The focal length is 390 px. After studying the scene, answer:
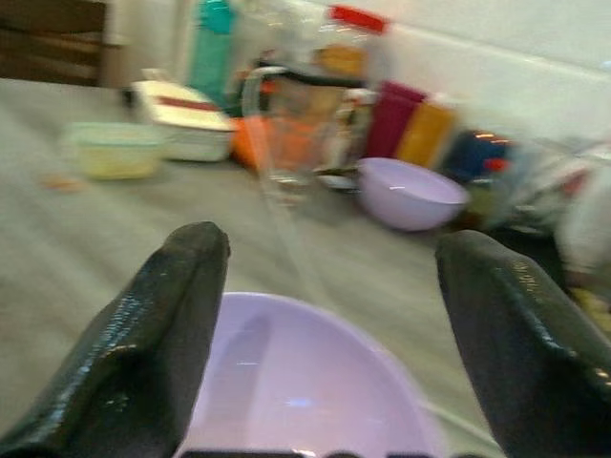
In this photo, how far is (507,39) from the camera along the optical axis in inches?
22.70

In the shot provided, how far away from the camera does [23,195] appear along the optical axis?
13.59 inches

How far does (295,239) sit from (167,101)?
0.290 metres

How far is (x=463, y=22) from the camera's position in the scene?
0.614 meters

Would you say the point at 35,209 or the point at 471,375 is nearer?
the point at 471,375

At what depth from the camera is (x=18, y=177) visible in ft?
1.208

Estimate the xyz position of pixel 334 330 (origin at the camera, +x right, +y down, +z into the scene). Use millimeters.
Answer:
(15, 58, 206)

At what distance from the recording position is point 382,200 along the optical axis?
49.2 cm

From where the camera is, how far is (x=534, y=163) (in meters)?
0.523

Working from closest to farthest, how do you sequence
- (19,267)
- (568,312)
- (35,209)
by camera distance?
(568,312)
(19,267)
(35,209)

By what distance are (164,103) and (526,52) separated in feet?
1.698

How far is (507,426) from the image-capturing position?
6.9 centimetres

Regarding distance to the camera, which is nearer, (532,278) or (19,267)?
(532,278)

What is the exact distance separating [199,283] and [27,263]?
0.873 feet

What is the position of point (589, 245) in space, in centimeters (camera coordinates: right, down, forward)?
(33.7, 2.9, 45.9)

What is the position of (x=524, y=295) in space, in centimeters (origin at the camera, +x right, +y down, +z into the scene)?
(3.8, 1.3, 6.6)

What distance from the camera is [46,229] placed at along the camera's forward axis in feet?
1.022

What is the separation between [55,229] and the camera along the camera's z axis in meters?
0.315

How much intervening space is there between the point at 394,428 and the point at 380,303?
0.171 metres

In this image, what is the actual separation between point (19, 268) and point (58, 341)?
77mm

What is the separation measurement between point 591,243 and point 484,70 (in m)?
0.304

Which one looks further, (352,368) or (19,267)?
(19,267)

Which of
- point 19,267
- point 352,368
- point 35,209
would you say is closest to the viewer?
point 352,368
